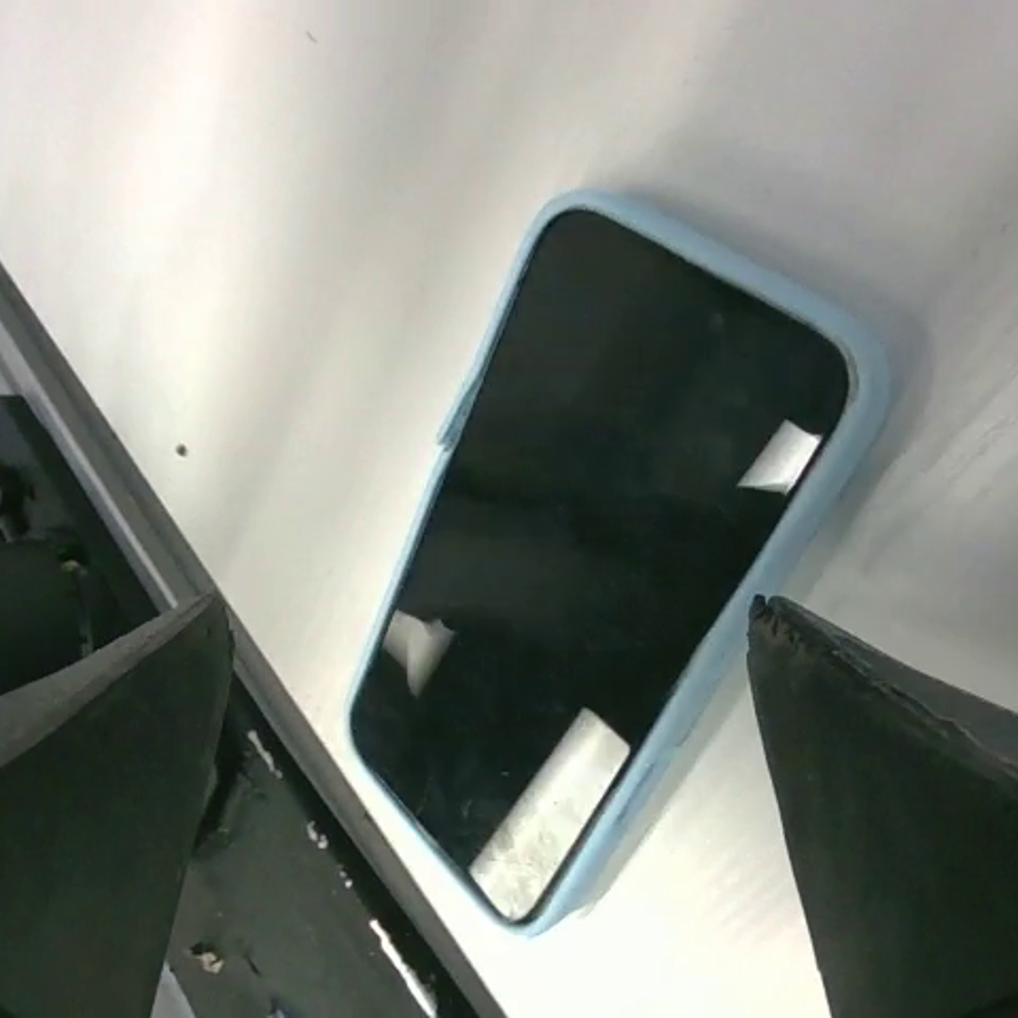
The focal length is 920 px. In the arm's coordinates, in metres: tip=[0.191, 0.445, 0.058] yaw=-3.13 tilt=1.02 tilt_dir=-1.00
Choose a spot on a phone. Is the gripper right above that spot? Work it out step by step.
Phone: at (667, 423)
Going straight down, the gripper lands at: (612, 588)
Offset right in the image ≈ 0.012 m
Offset up in the image ≈ 0.032 m
Image right, in the arm's axes = (cos(yaw), sin(yaw)) = (cos(-3.13), sin(-3.13)) = (-1.000, -0.012)
Image up, in the arm's axes = (-sin(yaw), cos(yaw)) = (0.012, -1.000)
Move = offset right × image right + offset up × image up = 0.012 × (-1.000, -0.012) + 0.032 × (0.012, -1.000) = (-0.012, -0.032) m
Target = tip + move = (0.191, 0.445) + (-0.012, -0.032) = (0.179, 0.413) m
Length of the move = √((-0.012)² + (-0.032)²) = 0.034 m
Lined up (within 0.02 m)? 0.034 ≥ 0.02, so no
